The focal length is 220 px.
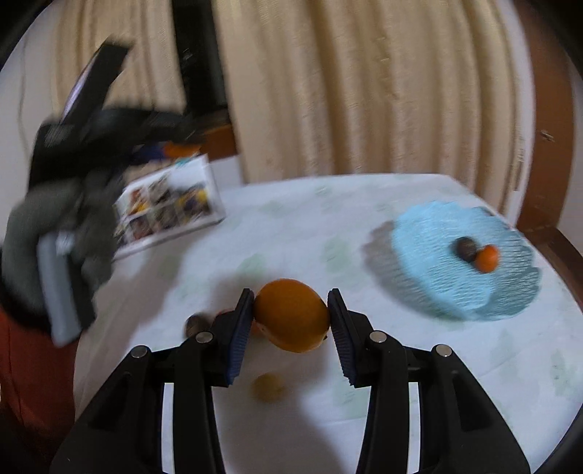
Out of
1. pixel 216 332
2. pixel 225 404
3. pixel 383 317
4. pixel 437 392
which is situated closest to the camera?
pixel 437 392

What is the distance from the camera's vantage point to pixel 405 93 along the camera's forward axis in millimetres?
503

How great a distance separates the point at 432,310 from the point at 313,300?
181mm

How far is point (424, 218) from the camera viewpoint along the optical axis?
0.924 feet

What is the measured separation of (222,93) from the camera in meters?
0.77

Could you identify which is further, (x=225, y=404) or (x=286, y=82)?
(x=286, y=82)

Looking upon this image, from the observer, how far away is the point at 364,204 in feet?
1.37

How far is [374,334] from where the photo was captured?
0.07 metres

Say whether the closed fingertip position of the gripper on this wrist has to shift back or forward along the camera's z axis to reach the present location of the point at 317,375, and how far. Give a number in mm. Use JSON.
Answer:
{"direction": "forward", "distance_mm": 45}

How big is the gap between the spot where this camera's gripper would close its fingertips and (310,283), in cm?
14.6

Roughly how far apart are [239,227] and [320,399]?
32.7 cm

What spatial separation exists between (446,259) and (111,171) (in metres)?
0.38

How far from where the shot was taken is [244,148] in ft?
2.12

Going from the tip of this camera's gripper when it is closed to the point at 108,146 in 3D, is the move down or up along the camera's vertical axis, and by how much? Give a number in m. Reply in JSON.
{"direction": "up", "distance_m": 0.096}

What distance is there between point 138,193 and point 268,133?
453 mm

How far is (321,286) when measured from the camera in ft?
0.87

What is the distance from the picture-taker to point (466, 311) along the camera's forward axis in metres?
0.18

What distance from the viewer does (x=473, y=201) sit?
0.37 m

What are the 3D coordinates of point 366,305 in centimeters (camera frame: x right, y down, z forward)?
(8.5, 7.3, 22.9)

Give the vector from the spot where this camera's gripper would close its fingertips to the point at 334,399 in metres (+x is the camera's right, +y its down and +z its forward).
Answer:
(0.037, 0.099, 0.022)

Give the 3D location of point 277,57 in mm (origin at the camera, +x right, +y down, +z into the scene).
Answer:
(-33, -524, 491)

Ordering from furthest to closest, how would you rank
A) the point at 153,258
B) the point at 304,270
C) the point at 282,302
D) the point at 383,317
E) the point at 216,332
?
the point at 153,258, the point at 304,270, the point at 383,317, the point at 282,302, the point at 216,332

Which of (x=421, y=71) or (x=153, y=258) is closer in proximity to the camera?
(x=153, y=258)

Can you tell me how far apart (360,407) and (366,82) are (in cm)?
80.3

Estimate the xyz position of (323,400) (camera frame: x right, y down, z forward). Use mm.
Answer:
(29, 137, 153)

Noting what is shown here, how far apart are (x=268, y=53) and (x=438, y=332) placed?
755 millimetres

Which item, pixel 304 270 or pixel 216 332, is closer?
pixel 216 332
